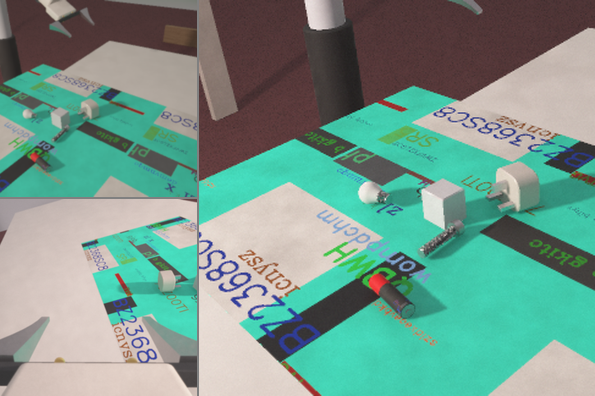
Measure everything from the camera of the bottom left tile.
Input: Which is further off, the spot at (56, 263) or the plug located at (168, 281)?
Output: spot at (56, 263)
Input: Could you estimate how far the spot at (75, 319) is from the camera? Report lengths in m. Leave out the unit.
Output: 0.330
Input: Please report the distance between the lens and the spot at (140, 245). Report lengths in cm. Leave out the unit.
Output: 52.7
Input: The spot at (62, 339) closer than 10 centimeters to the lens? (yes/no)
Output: no
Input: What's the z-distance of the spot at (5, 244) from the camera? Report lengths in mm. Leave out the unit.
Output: 798
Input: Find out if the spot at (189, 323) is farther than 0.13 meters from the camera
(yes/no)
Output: yes
